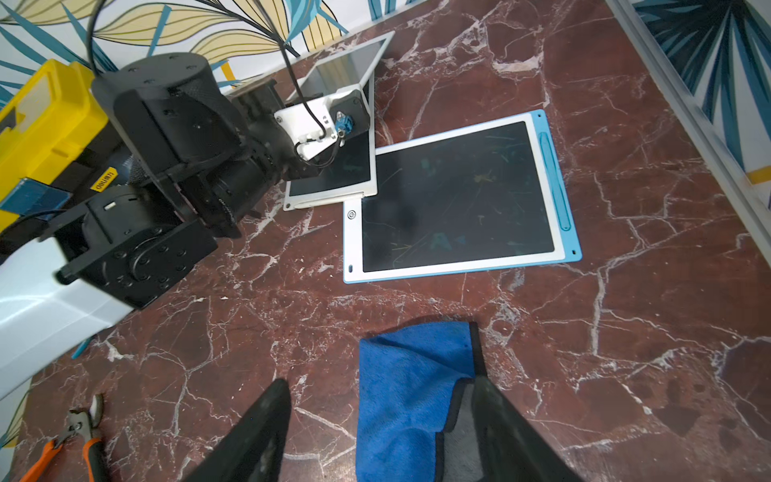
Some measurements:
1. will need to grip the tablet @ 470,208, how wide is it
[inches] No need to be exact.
7
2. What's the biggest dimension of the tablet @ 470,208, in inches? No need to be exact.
11
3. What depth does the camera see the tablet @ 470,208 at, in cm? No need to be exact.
35
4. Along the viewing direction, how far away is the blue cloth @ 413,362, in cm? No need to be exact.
30
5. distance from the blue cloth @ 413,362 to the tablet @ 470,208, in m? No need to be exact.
0.19
